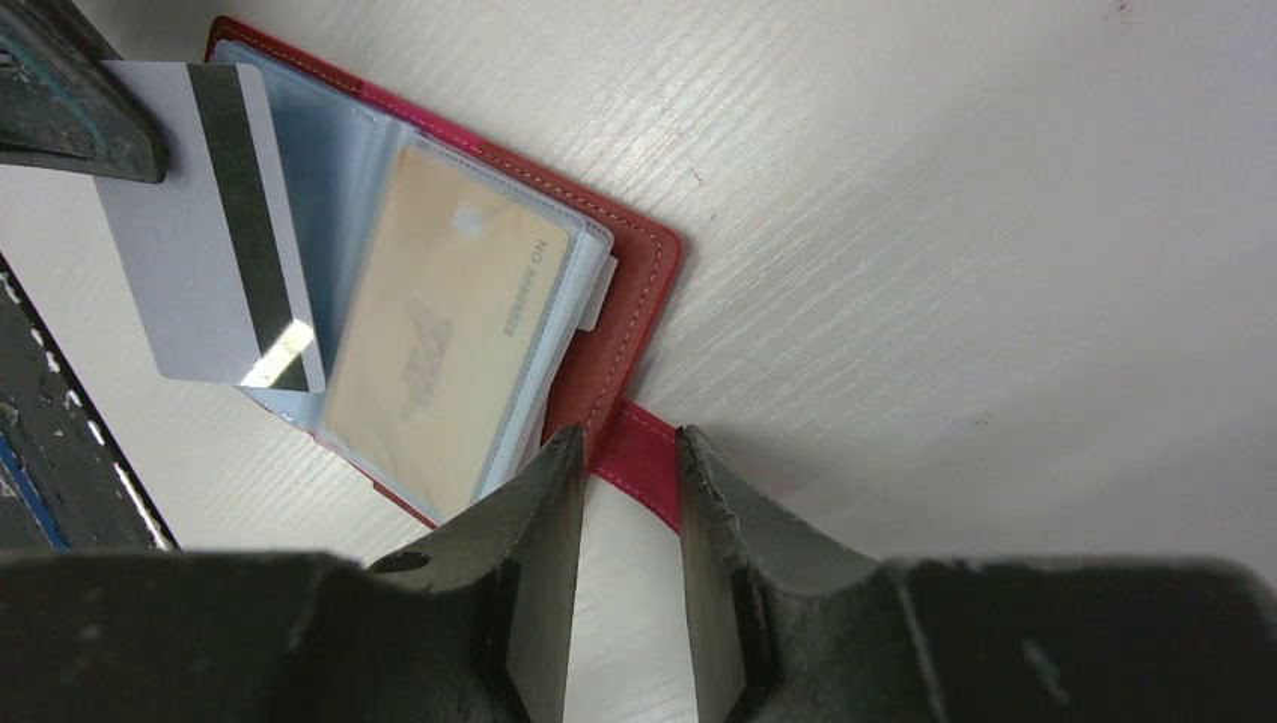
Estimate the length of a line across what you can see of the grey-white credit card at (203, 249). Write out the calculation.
Actual size ≈ 8.6 cm
Edges: (165, 61), (232, 385)
Size in pixels = √((232 − 165)² + (385 − 61)²) = 331 px
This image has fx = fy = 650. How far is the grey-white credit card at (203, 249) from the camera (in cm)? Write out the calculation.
Depth = focal length × actual size ÷ size in pixels = 650 × 8.6 ÷ 331 = 16.9 cm
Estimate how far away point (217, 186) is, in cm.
16.4
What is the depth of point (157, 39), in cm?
20.1
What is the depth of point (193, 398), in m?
0.225
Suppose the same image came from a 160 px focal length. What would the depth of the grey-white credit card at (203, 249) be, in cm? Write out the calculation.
Depth = focal length × actual size ÷ size in pixels = 160 × 8.6 ÷ 331 = 4.2 cm
